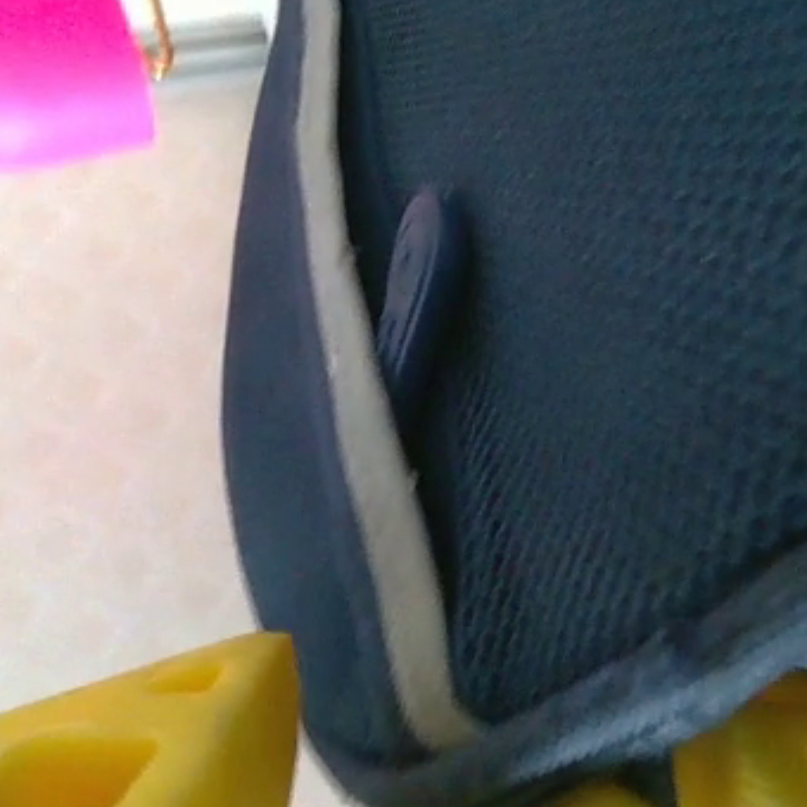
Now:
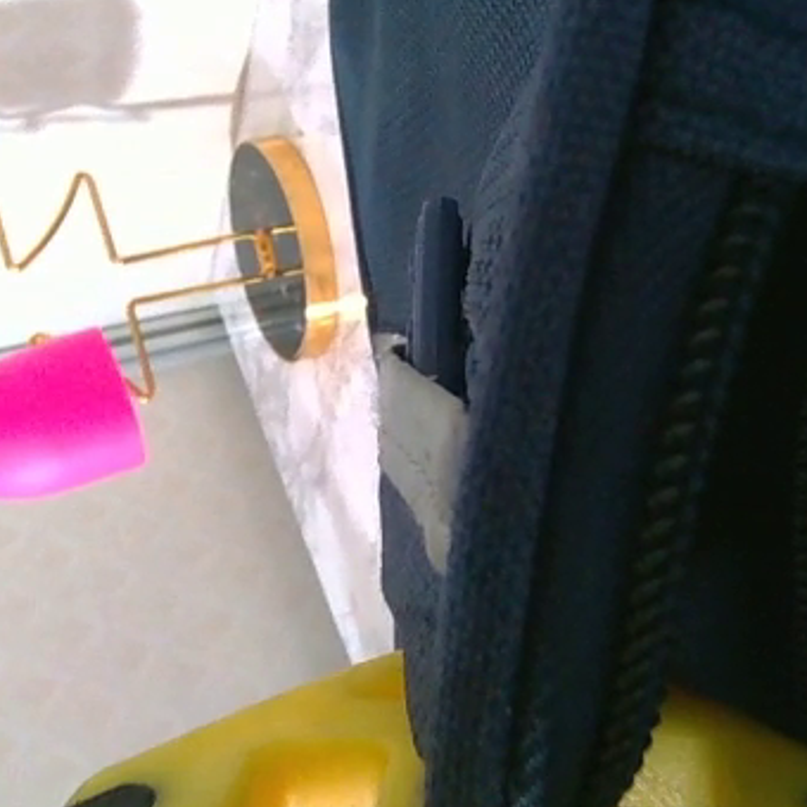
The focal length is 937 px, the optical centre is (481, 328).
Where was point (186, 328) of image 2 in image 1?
[224, 44]
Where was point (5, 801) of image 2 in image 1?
[4, 564]
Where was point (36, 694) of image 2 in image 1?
[39, 451]
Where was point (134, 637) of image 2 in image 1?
[153, 397]
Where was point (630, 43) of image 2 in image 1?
moved
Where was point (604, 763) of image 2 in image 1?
on the gripper
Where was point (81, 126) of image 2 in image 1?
out of view
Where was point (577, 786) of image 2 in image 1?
on the gripper
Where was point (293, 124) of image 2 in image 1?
out of view
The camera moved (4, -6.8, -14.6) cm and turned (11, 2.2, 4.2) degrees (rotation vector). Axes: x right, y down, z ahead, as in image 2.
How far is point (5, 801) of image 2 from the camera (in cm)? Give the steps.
Same point in image 1: (4, 564)
Lens distortion: small
With the camera's turn undone = (4, 564) rotated by (-11, -2.2, -4.2) degrees = (-53, 816)
Parallax in x = -53 - 5 = -58 px
Pixels from centre = -53 - 481 = -534 px
Depth = (focal length × move right - pixels from centre × move ahead) / parallax = (937 × 4 - (-534) × (-14.6)) / (-58) = (3748 - 7796.4) / (-58) = -4048.4 / (-58) = 69.8 cm
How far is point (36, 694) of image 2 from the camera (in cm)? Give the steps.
Same point in image 1: (39, 451)
Lens distortion: small
With the camera's turn undone = (39, 451) rotated by (-11, -2.2, -4.2) degrees = (-11, 682)
Parallax in x = -11 - 36 = -47 px
Pixels from centre = -11 - 481 = -492 px
Depth = (focal length × move right - pixels from centre × move ahead) / parallax = (937 × 4 - (-492) × (-14.6)) / (-47) = (3748 - 7183.2) / (-47) = -3435.2 / (-47) = 73.1 cm
